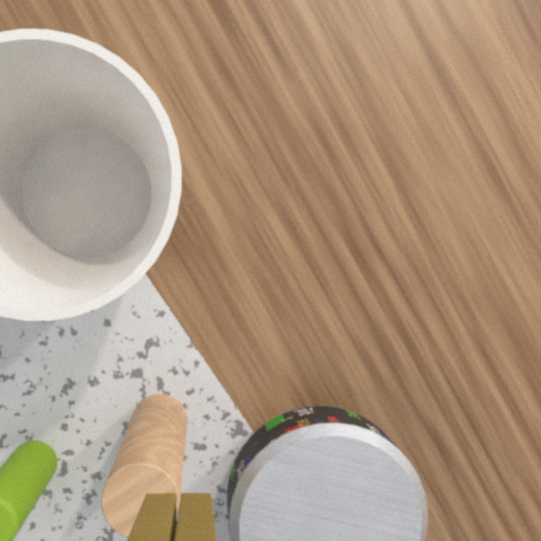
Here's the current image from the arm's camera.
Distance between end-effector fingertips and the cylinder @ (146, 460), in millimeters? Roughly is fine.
57

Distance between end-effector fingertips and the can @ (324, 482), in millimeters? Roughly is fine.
123

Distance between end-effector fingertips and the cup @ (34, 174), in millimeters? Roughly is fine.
181

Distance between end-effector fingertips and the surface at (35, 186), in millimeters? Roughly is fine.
178

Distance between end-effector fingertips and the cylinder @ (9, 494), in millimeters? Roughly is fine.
109

